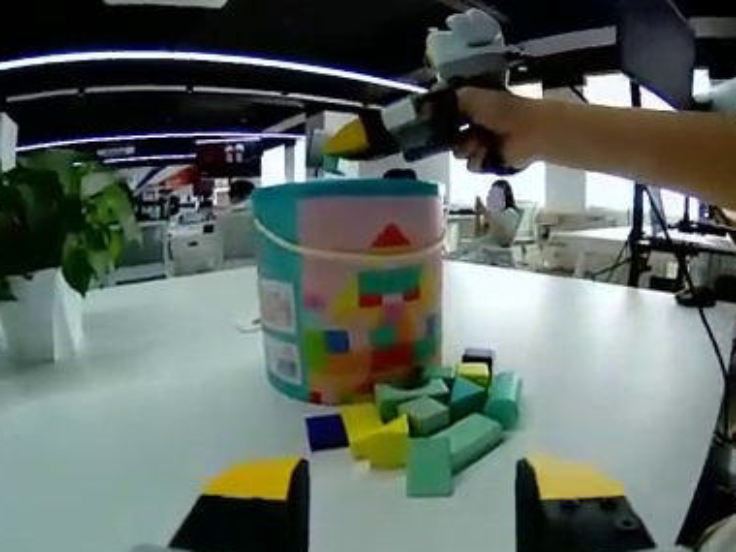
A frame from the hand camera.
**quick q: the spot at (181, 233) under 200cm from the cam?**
No

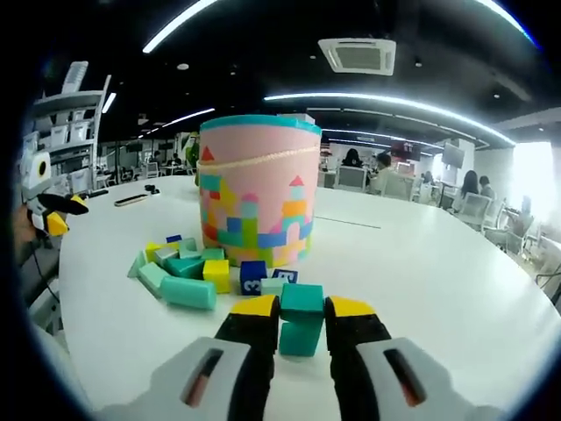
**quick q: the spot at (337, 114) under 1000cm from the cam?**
Yes

